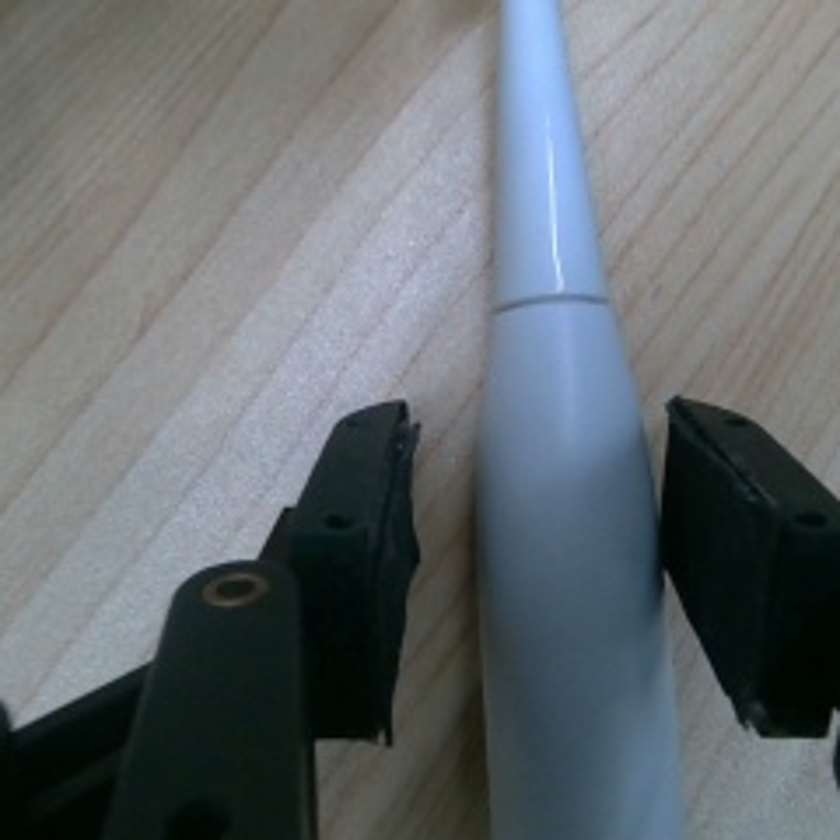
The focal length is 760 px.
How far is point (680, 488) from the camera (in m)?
0.09
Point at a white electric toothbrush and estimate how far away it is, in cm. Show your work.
Position in the image: (558, 526)
Opposite edges: (482, 427), (642, 416)
Size in pixels = sqrt((642 - 482)**2 + (427 - 416)**2) = 160 px
Physical size ~ 1.9 cm
Distance from the camera = focal length * physical size / size in pixels = 760 * 1.9 / 160 = 9.0 cm
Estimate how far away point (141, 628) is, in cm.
10.9
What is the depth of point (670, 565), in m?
0.09
